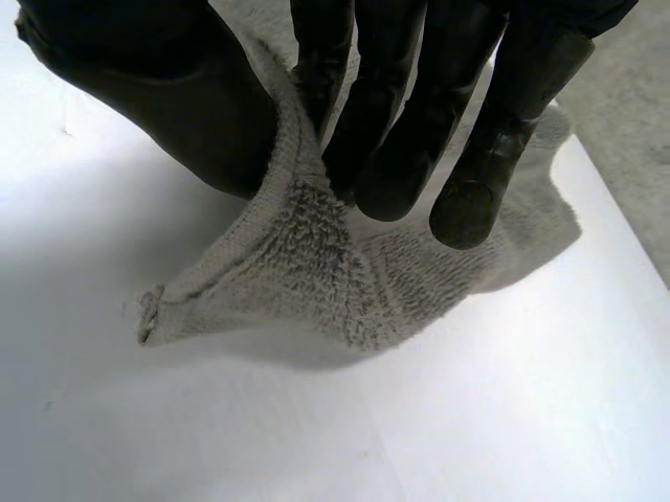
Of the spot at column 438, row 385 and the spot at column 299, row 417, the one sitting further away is the spot at column 438, row 385.
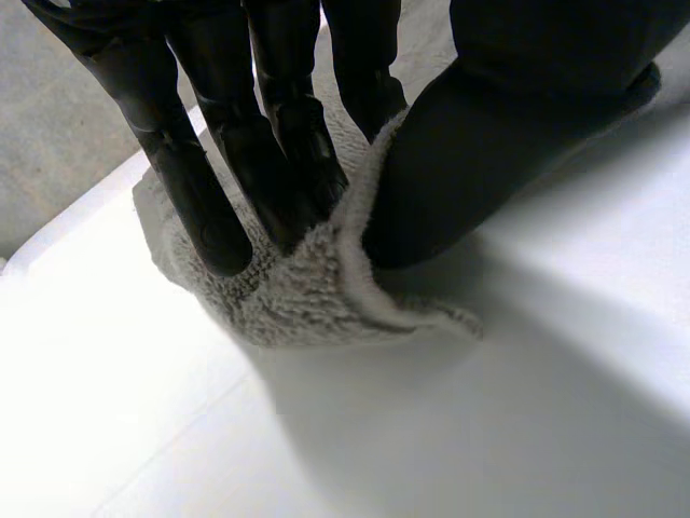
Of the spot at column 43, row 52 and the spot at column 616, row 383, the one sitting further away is the spot at column 43, row 52.
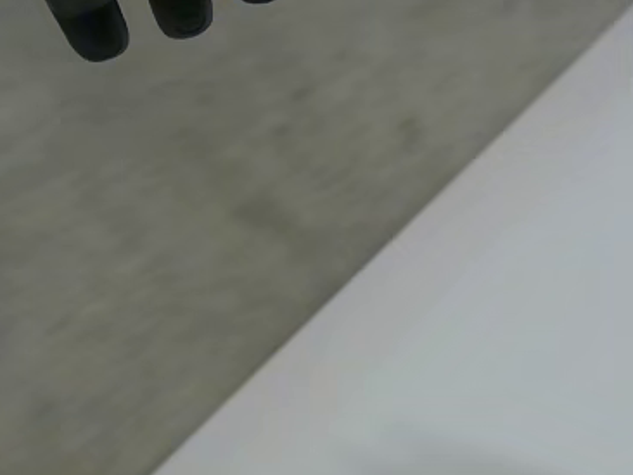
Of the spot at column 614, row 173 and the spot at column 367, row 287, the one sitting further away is the spot at column 367, row 287.
